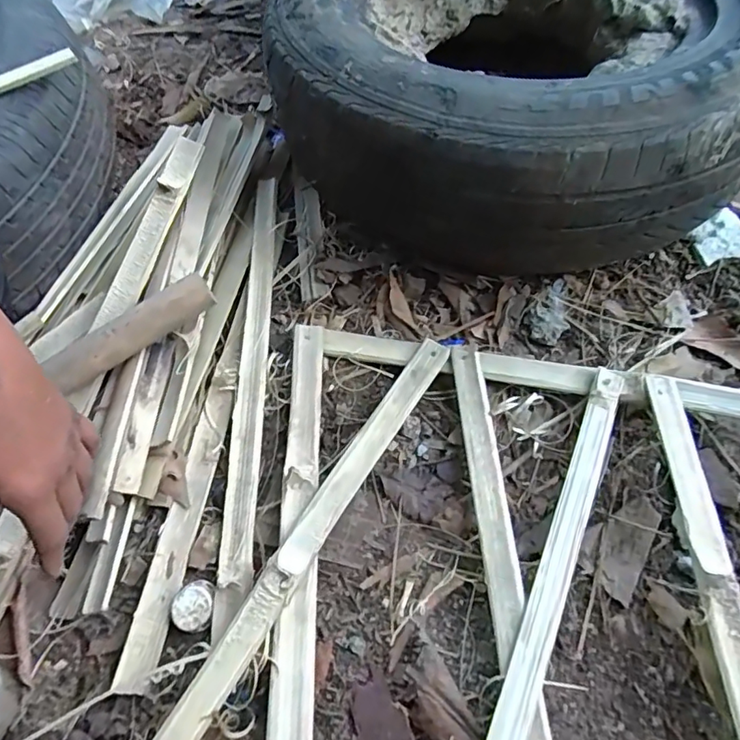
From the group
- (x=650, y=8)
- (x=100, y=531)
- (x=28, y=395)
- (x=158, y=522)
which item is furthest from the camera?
(x=650, y=8)

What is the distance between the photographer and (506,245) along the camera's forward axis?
19.39 inches

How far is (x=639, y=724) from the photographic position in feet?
1.353

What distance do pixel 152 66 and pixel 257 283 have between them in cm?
51.5

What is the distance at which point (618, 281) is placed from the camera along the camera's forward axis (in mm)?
566

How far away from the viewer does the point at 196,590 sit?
0.460m

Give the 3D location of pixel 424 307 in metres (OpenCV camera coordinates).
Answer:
(0.060, -0.071, 0.576)

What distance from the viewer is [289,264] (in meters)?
0.612

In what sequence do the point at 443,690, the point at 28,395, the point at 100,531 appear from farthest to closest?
the point at 100,531 → the point at 443,690 → the point at 28,395

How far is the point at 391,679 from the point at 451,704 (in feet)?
0.156

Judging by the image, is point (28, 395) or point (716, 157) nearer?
point (28, 395)

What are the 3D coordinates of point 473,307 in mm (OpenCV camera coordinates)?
(113, -70, 566)

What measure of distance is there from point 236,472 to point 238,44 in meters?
0.755

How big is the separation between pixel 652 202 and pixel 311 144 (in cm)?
33.8

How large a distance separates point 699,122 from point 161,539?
0.592m

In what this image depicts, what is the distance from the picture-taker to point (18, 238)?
523 mm

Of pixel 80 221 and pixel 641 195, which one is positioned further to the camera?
pixel 80 221

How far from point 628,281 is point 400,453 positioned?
31.6 cm

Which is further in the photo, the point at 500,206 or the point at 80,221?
the point at 80,221

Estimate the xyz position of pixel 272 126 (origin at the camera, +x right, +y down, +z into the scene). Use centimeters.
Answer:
(-14.3, -35.8, 73.7)

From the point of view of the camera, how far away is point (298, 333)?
21.95 inches

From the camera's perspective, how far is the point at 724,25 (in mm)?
481

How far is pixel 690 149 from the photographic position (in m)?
0.420
